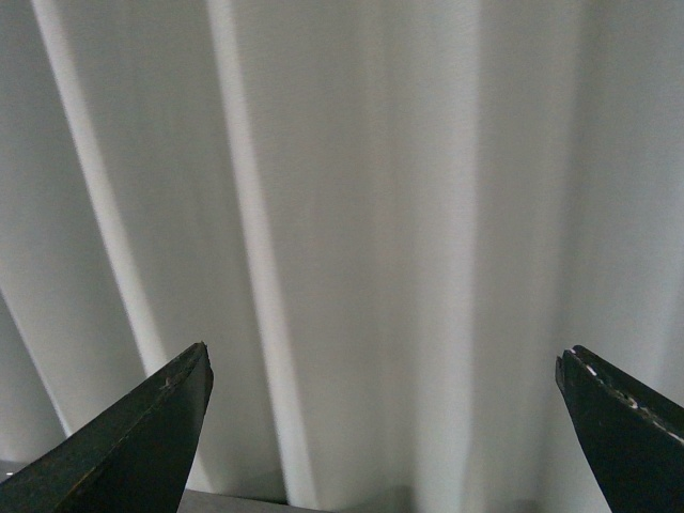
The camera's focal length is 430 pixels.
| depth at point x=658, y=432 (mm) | 70 |
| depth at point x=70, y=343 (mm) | 455 |
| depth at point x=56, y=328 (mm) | 443 |
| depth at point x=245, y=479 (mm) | 525 |
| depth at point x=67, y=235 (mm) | 407 |
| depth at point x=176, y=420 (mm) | 84 |
